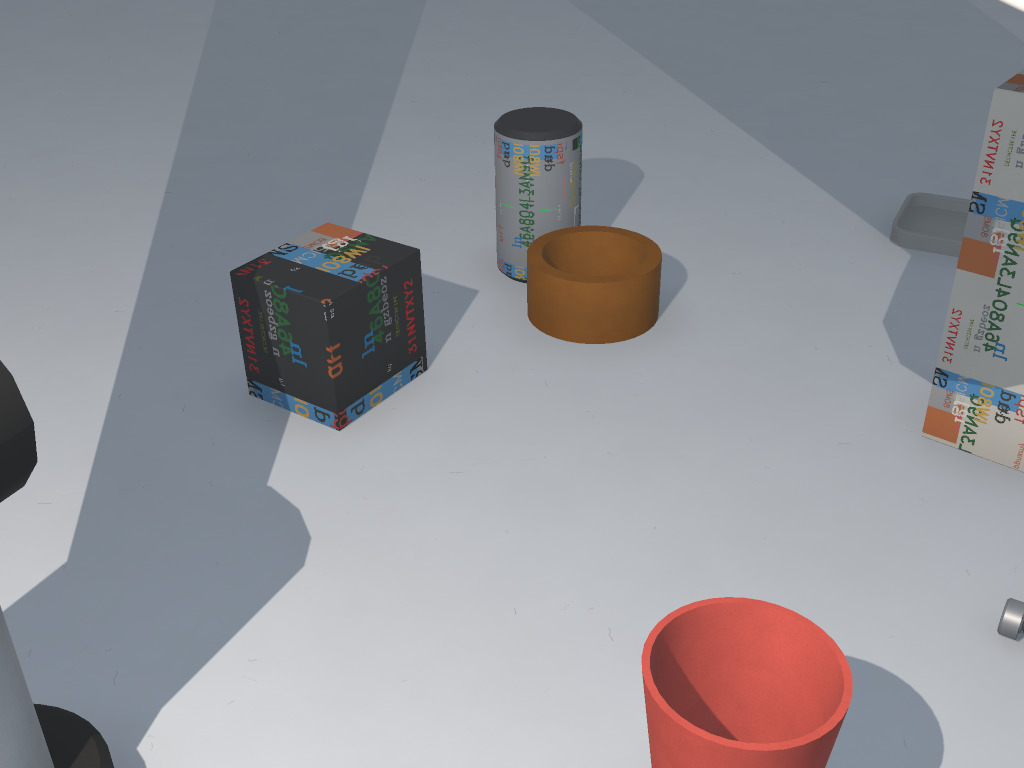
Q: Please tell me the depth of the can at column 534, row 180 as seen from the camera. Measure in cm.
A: 84
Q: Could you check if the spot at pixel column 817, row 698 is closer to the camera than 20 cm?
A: nope
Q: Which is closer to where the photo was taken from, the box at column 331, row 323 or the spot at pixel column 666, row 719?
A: spot at pixel column 666, row 719
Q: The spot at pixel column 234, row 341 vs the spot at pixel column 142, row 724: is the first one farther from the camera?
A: yep
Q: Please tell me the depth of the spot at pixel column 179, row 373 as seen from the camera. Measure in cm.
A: 78
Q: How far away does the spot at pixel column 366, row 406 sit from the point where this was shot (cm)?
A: 73
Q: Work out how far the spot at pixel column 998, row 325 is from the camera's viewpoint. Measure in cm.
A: 64
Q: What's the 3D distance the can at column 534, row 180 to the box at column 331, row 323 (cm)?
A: 23
